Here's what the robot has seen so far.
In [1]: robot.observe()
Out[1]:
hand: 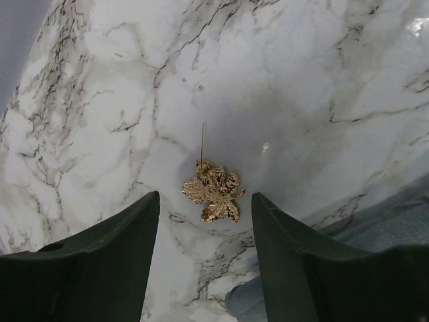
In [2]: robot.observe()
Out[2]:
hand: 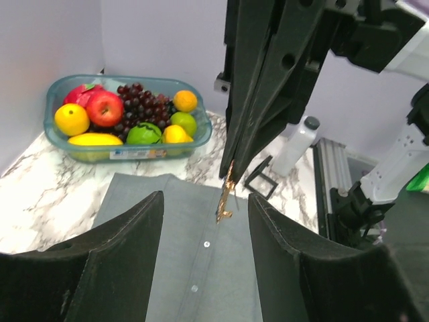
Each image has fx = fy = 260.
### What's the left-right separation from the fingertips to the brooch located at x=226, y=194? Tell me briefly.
Best guess: 1.3 cm to the right.

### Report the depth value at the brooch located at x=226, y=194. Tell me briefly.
The brooch located at x=226, y=194 sits about 16.2 cm away.

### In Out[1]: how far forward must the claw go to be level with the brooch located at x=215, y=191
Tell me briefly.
That'd be 0.9 cm.

